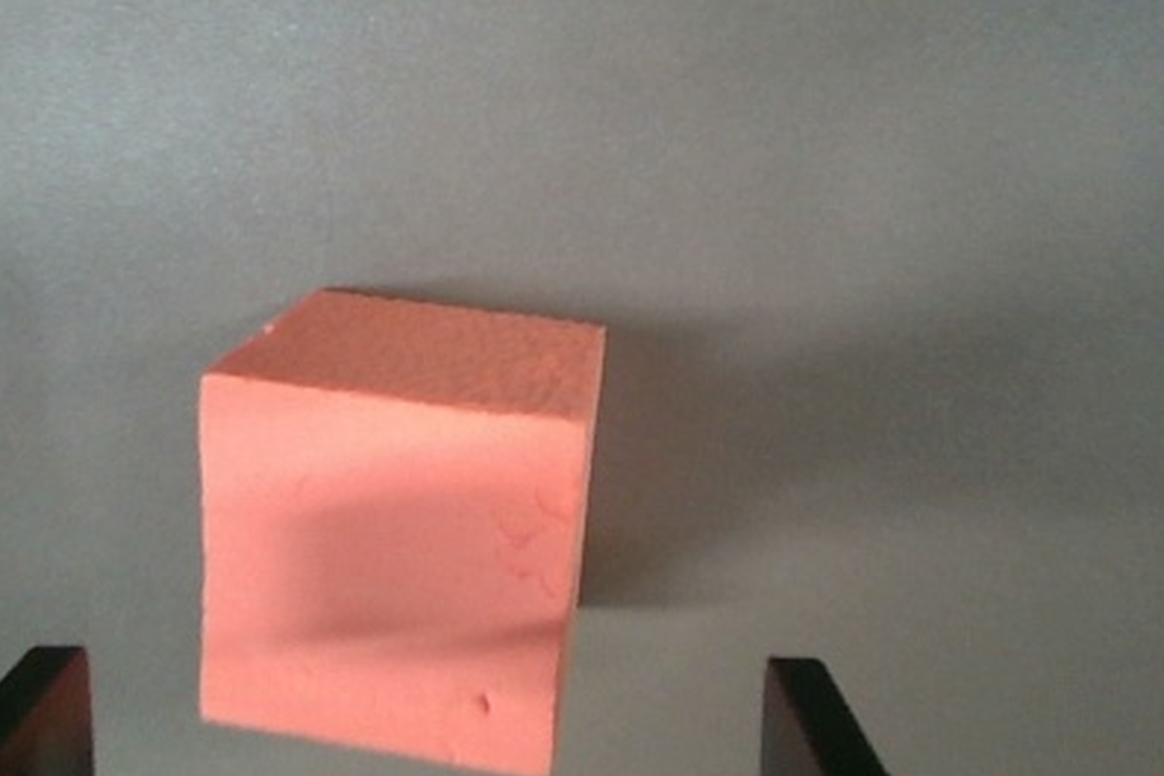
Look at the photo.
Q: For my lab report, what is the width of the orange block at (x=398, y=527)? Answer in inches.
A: 2.4 inches
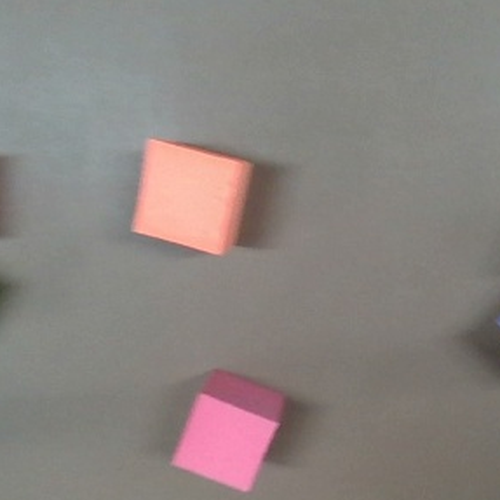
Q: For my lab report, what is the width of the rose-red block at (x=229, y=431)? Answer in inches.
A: 2.4 inches
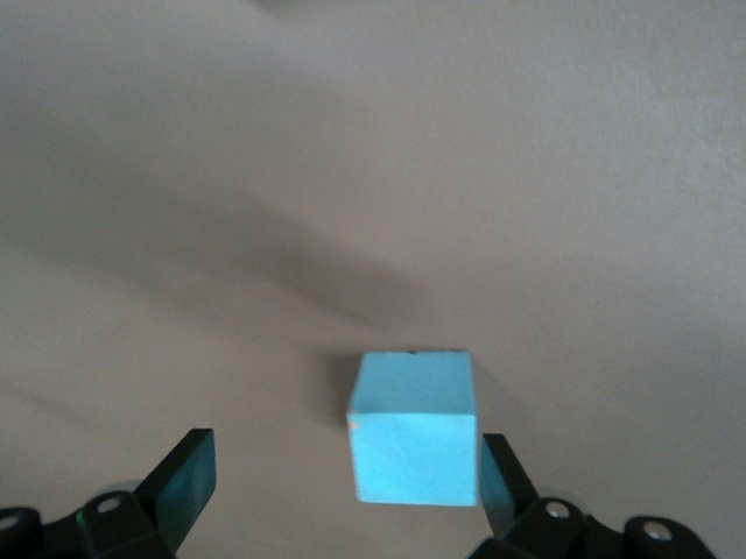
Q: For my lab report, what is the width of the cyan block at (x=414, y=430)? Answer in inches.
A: 2.3 inches
